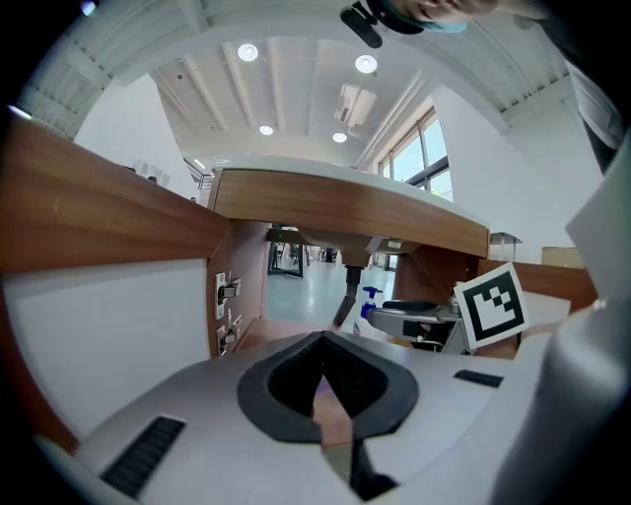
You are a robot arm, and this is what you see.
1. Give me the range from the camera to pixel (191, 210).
103 millimetres.
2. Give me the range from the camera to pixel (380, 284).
2182 millimetres.
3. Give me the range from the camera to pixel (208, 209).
128 millimetres.
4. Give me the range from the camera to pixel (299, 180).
187 millimetres.
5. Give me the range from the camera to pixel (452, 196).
2323 millimetres.
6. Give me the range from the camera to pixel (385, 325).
184 millimetres.
